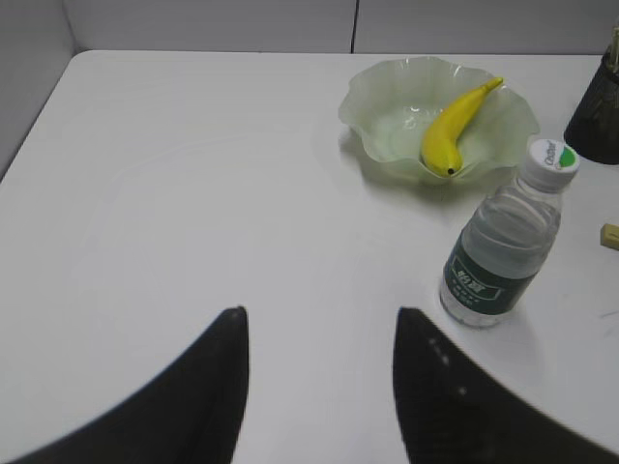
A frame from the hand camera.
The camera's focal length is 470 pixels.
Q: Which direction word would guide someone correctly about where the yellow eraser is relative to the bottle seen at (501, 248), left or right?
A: right
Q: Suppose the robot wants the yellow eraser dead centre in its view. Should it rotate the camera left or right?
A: right
